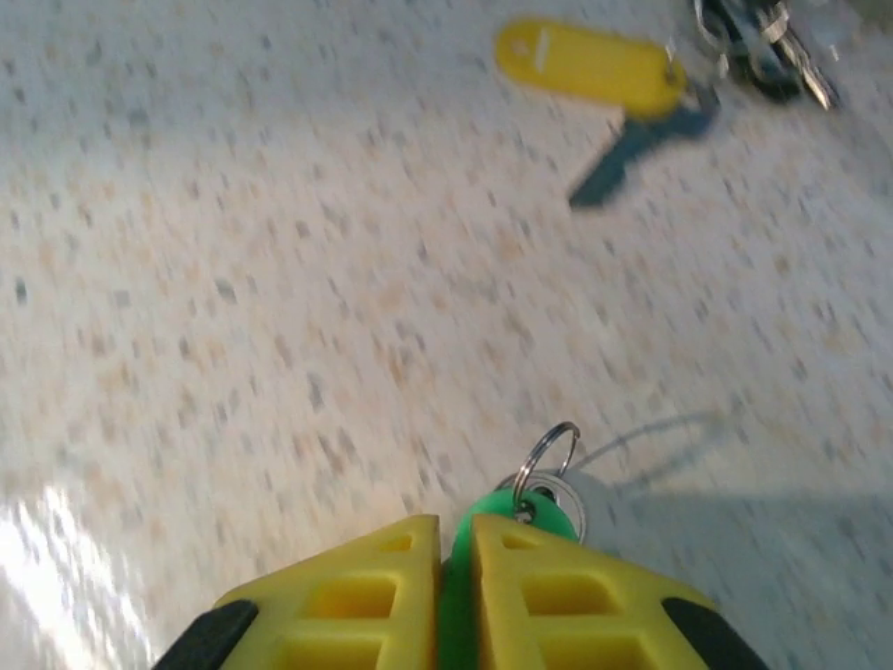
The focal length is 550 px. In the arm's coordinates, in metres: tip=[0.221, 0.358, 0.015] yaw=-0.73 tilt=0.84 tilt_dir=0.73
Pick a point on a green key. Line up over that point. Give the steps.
Green key: at (518, 514)
Spot straight below the gripper: (456, 543)
Offset right in the picture ≈ 0.011 m
Offset up in the picture ≈ 0.004 m
Picture right, in the arm's axes = (cos(yaw), sin(yaw)) = (cos(-0.73), sin(-0.73)) = (0.745, -0.667)
Picture up, in the arm's axes = (-sin(yaw), cos(yaw)) = (0.667, 0.745)
Move = offset right * picture right + offset up * picture up = 0.011 * (0.745, -0.667) + 0.004 * (0.667, 0.745) = (0.011, -0.004) m
Target = tip + move = (0.221, 0.358) + (0.011, -0.004) = (0.232, 0.354) m
Distance to move = sqrt(0.011^2 + (-0.004)^2) = 0.012 m
Lined up already (within 0.02 m)? 0.012 < 0.02, so yes
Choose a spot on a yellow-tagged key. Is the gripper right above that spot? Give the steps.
Yellow-tagged key: at (586, 63)
Spot straight below the gripper: (456, 543)
Offset right in the picture ≈ 0.035 m
Offset up in the picture ≈ 0.113 m
Picture right, in the arm's axes = (cos(yaw), sin(yaw)) = (cos(-0.73), sin(-0.73)) = (0.745, -0.667)
Picture up, in the arm's axes = (-sin(yaw), cos(yaw)) = (0.667, 0.745)
Move = offset right * picture right + offset up * picture up = 0.035 * (0.745, -0.667) + 0.113 * (0.667, 0.745) = (0.101, 0.061) m
Target = tip + move = (0.221, 0.358) + (0.101, 0.061) = (0.322, 0.419) m
Distance to move = sqrt(0.101^2 + 0.061^2) = 0.118 m
Lined up (within 0.02 m)? 0.118 >= 0.02, so no
